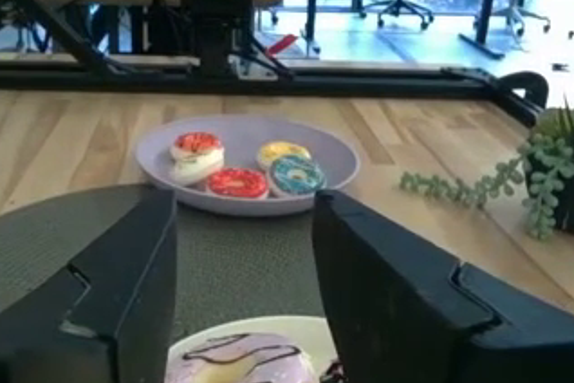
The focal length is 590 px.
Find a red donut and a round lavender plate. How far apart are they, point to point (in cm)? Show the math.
Red donut: pixel (237, 181), depth: about 47.7 cm
Round lavender plate: pixel (246, 132), depth: about 60.0 cm
Difference across the image: about 4.1 cm
Depth difference = 60.0 - 47.7 = 12.3 cm
Distance = sqrt(difference across the image^2 + depth difference^2) = sqrt(4.1^2 + 12.3^2) = 13.0 cm
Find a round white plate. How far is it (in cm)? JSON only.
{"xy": [305, 324], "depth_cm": 32.4}
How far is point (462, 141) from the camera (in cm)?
62.8
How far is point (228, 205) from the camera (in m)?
0.45
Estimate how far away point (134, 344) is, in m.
0.06
